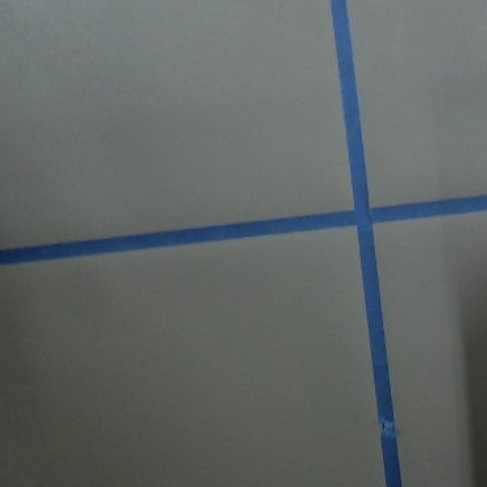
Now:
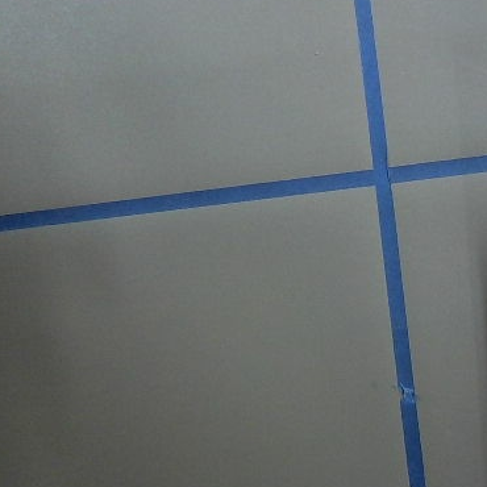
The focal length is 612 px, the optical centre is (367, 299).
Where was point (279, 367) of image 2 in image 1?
[262, 403]
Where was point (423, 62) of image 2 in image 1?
[403, 107]
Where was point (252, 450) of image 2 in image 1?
[234, 484]
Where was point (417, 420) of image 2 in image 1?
[397, 454]
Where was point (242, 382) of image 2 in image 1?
[225, 417]
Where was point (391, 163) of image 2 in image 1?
[372, 205]
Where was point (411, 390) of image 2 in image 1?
[391, 423]
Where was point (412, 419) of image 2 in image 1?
[392, 453]
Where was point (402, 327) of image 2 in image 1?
[382, 363]
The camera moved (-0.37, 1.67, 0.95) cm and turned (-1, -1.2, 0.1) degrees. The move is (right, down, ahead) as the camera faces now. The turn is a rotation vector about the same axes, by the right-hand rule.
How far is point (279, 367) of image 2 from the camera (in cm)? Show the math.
Match in image 1: (262, 403)
Lens distortion: small
With the camera's turn undone = (262, 403) rotated by (1, 1.2, -0.1) degrees = (276, 392)
Shift in y = 392 - 367 = 25 px
Pixels from centre = 392 - 299 = 93 px
Depth = (focal length * move down - pixels from centre * move ahead) / shift = (612 * 1.67 - 93 * 0.95) / 25 = (1022.04 - 88.35) / 25 = 933.69 / 25 = 37.3 cm
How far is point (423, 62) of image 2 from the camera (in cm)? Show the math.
Match in image 1: (403, 107)
Lens distortion: small
With the camera's turn undone = (403, 107) rotated by (1, 1.2, -0.1) degrees = (416, 95)
Shift in y = 95 - 62 = 33 px
Pixels from centre = 95 - 299 = -204 px
Depth = (focal length * move down - pixels from centre * move ahead) / shift = (612 * 1.67 - (-204) * 0.95) / 33 = (1022.04 - (-193.8)) / 33 = 1215.84 / 33 = 36.8 cm
